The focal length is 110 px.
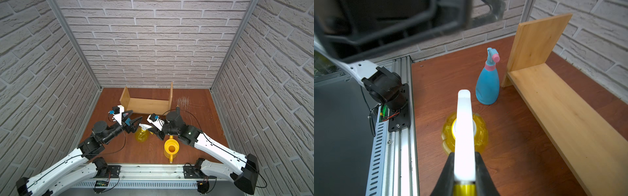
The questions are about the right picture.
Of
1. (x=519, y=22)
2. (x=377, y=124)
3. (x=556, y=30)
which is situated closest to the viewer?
(x=556, y=30)

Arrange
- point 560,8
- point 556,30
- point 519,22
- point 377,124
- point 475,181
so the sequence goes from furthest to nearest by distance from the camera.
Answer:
point 519,22 > point 560,8 > point 377,124 > point 556,30 > point 475,181

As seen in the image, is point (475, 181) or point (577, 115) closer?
point (475, 181)

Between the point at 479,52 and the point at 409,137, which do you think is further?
the point at 479,52

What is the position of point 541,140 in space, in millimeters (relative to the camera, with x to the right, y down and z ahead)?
(212, 118, 346)

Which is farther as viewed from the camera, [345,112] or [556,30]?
[345,112]

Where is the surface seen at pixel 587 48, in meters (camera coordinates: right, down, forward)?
(0.492, -0.195, 0.488)

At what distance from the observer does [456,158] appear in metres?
0.07

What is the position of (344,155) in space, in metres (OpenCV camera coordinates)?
(-0.395, 0.169, 0.326)

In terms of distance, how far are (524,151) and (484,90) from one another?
0.672 feet

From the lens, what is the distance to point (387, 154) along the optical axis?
1.064 feet

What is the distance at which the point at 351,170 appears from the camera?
305 millimetres

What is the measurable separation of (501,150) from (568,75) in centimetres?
43.3

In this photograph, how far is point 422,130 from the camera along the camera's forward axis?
366 millimetres

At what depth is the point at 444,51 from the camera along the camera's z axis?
66.5cm

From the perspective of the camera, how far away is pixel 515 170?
303mm

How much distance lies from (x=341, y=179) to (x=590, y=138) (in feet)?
2.15

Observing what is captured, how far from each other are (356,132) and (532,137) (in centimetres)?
58.8

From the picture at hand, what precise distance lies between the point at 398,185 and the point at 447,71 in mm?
416

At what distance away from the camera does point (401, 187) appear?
0.28 meters

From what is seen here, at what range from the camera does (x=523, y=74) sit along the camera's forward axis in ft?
1.29

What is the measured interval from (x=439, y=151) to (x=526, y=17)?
83.0 centimetres

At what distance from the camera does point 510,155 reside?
0.32 m
